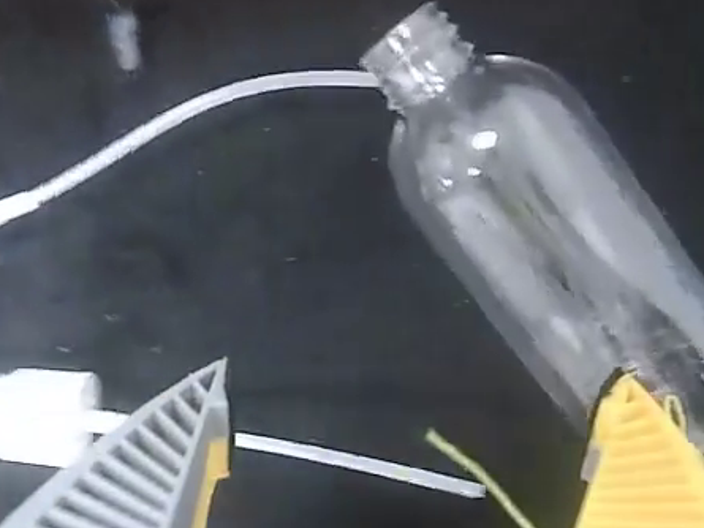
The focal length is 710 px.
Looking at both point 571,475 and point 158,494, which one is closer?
point 158,494

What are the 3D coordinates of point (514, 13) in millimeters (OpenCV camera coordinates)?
(43, -66, 192)

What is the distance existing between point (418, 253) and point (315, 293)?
0.100ft

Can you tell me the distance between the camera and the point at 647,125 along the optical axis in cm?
19.6

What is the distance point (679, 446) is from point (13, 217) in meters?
0.171

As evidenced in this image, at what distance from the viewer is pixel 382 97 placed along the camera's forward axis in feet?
0.633

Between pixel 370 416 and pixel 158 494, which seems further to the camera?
pixel 370 416

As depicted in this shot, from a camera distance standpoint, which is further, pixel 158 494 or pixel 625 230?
pixel 625 230

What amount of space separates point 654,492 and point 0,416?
0.559 feet

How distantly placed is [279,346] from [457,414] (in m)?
0.054

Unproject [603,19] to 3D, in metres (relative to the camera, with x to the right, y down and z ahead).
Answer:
(0.066, -0.064, 0.193)

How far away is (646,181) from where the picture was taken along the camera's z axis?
7.75 inches

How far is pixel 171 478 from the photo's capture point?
0.100 meters

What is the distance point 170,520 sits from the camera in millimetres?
93

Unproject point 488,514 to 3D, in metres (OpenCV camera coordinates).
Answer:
(0.039, 0.072, 0.203)

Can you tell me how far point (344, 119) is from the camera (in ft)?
0.636

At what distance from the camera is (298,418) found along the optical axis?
20.0 cm

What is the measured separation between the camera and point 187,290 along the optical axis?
0.197 metres

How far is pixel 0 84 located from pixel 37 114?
0.040 feet

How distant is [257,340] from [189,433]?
89 mm

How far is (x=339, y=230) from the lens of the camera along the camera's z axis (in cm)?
19.6
